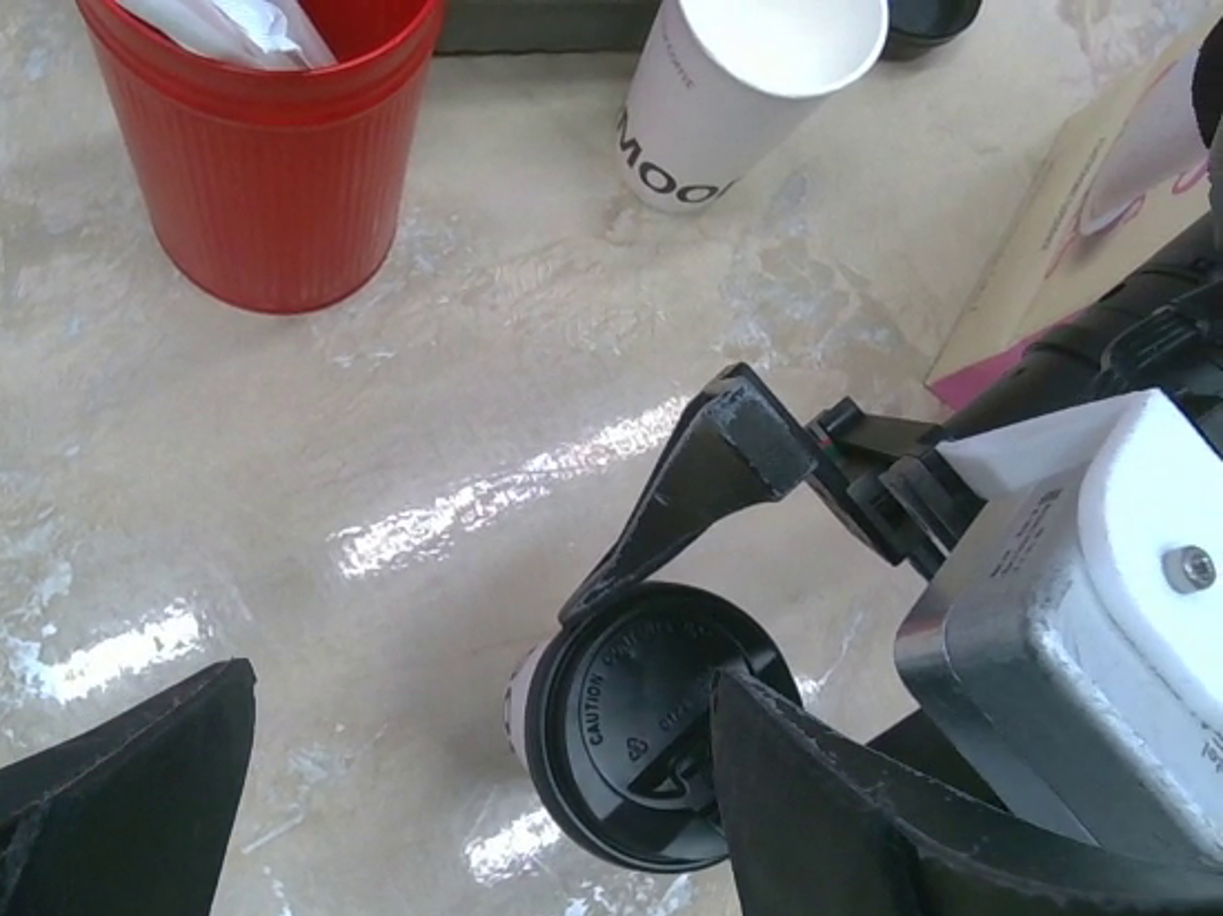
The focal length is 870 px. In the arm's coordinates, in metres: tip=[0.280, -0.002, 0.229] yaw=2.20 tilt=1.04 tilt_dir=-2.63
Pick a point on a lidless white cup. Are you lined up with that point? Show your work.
Lidless white cup: pixel (746, 90)
Spot straight below the gripper: (396, 697)
Offset right in the picture: about 0.115 m
Offset up in the picture: about 0.223 m
Picture right, in the arm's axes = (cos(yaw), sin(yaw)) = (cos(2.20), sin(2.20)) = (-0.589, 0.808)
Picture up, in the arm's axes = (-sin(yaw), cos(yaw)) = (-0.808, -0.589)
Move = offset right * picture right + offset up * picture up = 0.115 * (-0.589, 0.808) + 0.223 * (-0.808, -0.589) = (-0.248, -0.038) m
Goal = tip + move = (0.280, -0.002) + (-0.248, -0.038) = (0.032, -0.040) m
Distance to move = sqrt((-0.248)^2 + (-0.038)^2) = 0.251 m
Lined up (within 0.02 m)? 0.251 >= 0.02, so no
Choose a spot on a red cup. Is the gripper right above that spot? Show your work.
Red cup: pixel (267, 134)
Spot straight below the gripper: (396, 697)
Offset right in the picture: about -0.051 m
Offset up in the picture: about 0.159 m
Picture right, in the arm's axes = (cos(yaw), sin(yaw)) = (cos(2.20), sin(2.20)) = (-0.589, 0.808)
Picture up, in the arm's axes = (-sin(yaw), cos(yaw)) = (-0.808, -0.589)
Move = offset right * picture right + offset up * picture up = -0.051 * (-0.589, 0.808) + 0.159 * (-0.808, -0.589) = (-0.098, -0.135) m
Goal = tip + move = (0.280, -0.002) + (-0.098, -0.135) = (0.182, -0.137) m
Distance to move = sqrt((-0.098)^2 + (-0.135)^2) = 0.167 m
Lined up (within 0.02 m)? 0.167 >= 0.02, so no
